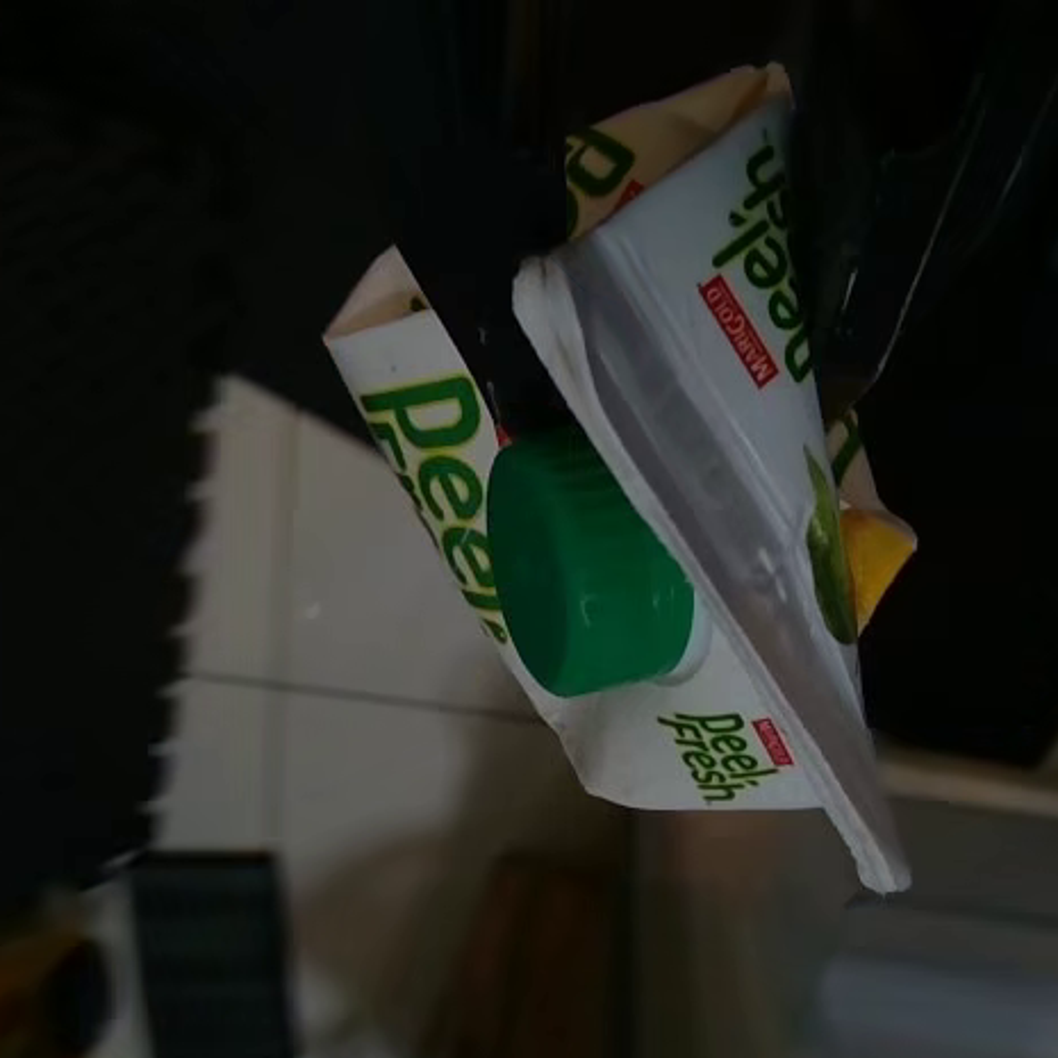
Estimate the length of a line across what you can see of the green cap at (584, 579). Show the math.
True size: about 2.6 cm
Edge pixels: (516, 443), (636, 683)
Apparent size = sqrt((636 - 516)^2 + (683 - 443)^2) = 268 px
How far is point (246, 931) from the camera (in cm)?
79.5
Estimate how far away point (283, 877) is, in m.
0.80
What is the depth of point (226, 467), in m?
0.70
